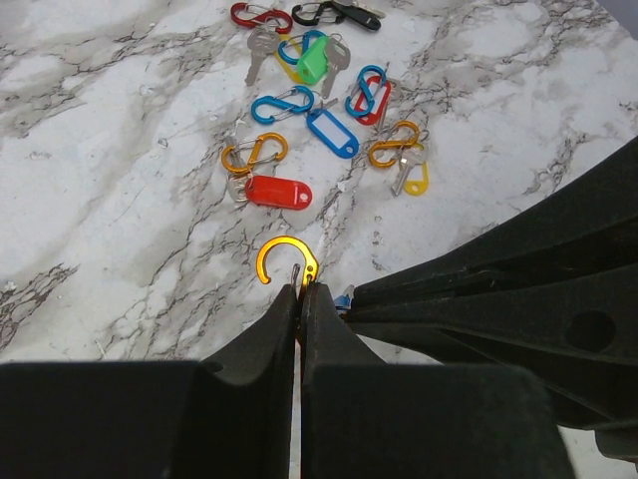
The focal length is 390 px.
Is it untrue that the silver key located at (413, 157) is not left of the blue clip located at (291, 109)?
no
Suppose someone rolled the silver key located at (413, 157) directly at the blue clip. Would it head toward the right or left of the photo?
left
